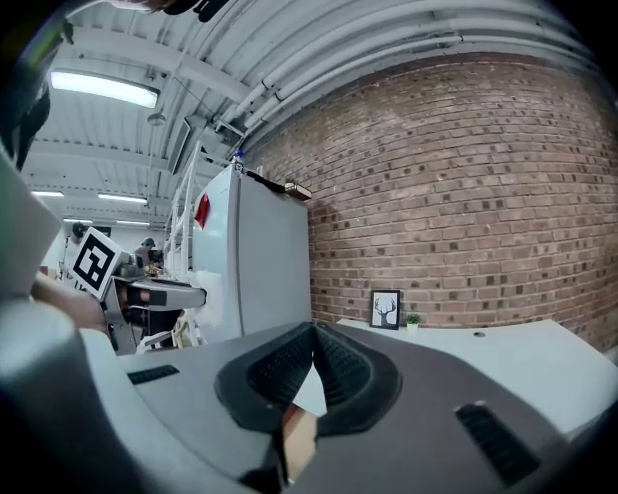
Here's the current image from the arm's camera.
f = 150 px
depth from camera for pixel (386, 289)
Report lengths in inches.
29.1 inches
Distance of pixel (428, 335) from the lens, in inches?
20.7 inches
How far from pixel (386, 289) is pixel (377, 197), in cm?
50.4 centimeters
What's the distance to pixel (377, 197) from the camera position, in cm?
78.2 centimeters
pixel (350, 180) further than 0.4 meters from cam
yes
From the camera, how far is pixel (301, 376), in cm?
8.1 centimeters
